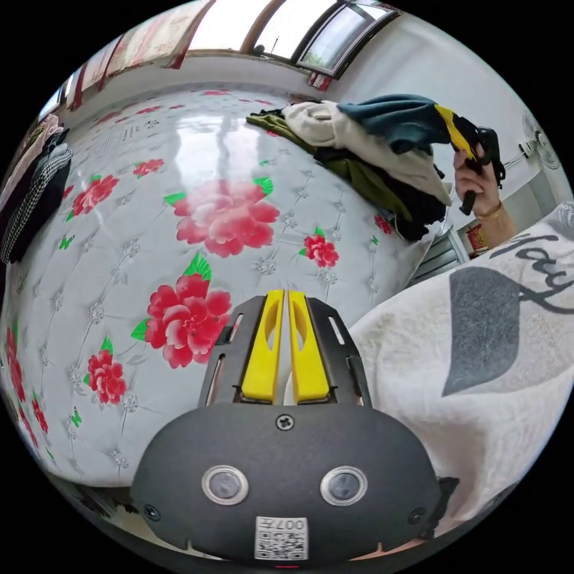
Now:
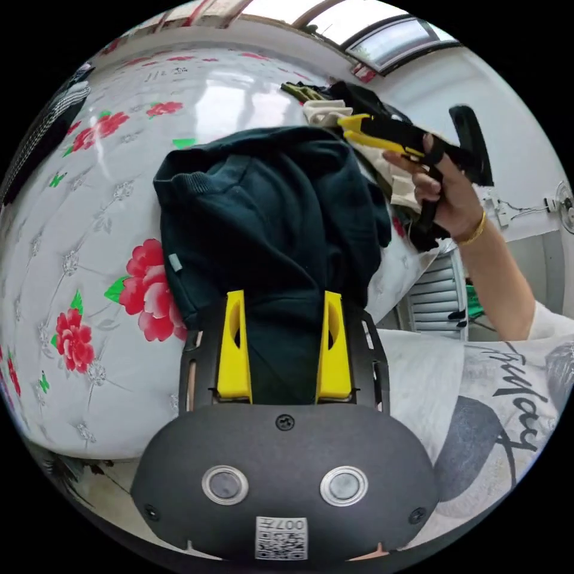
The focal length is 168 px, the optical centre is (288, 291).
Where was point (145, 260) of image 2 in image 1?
[162, 303]
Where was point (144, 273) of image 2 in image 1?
[162, 314]
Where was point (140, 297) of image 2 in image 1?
[162, 333]
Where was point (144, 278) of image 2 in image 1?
[163, 318]
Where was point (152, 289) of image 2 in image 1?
[171, 325]
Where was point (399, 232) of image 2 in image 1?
[385, 229]
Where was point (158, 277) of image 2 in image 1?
[174, 315]
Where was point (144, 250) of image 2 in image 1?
[159, 295]
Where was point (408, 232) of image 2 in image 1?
[395, 226]
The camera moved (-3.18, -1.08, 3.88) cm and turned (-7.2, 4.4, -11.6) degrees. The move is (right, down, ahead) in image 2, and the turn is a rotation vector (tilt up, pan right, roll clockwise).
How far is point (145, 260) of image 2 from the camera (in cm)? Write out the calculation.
Match in image 1: (162, 303)
Lens distortion: too large to triangulate
Depth by eye ≈ 17.6 cm
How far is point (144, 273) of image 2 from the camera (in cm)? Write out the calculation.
Match in image 1: (162, 314)
Lens distortion: too large to triangulate
Depth by eye ≈ 17.4 cm
